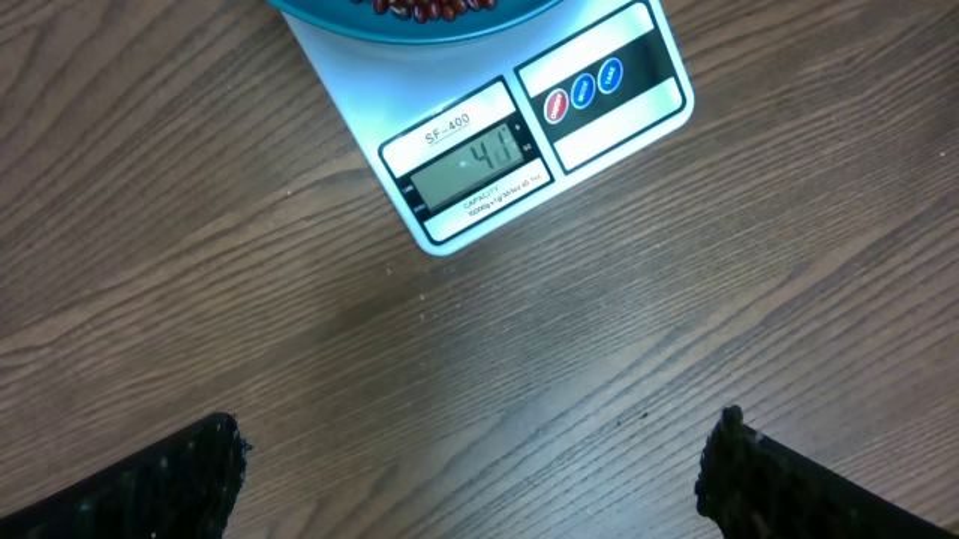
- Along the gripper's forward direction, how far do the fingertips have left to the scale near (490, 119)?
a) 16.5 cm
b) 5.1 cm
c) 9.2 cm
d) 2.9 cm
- a
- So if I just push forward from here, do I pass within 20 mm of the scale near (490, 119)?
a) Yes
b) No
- b
